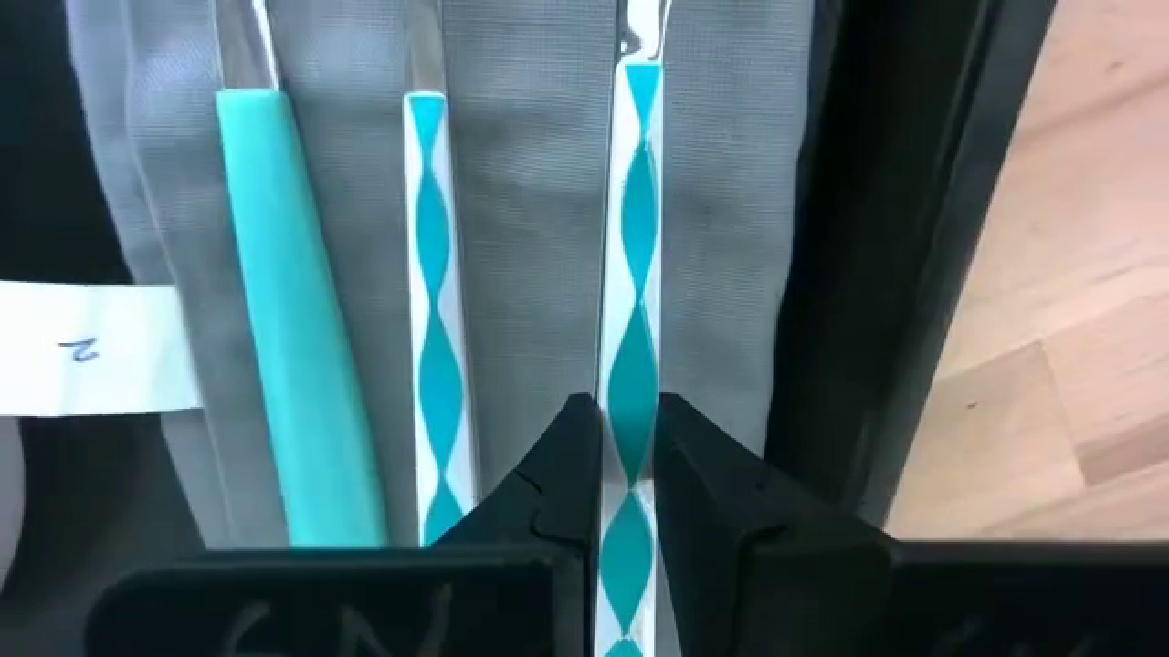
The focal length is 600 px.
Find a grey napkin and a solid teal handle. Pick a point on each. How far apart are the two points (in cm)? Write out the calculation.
Grey napkin: at (530, 110), depth ≈ 9.8 cm
Solid teal handle: at (293, 274), depth ≈ 10.5 cm
Offset across the image ≈ 5.0 cm
Depth offset = 10.5 − 9.8 = 0.7 cm
Total distance = √(offset across the image² + depth offset²) = √(5.0² + 0.7²) = 5.0 cm
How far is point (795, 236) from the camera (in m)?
0.11
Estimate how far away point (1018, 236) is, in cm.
11.7
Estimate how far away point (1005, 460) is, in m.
0.14
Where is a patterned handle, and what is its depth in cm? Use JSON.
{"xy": [632, 347], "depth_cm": 9.9}
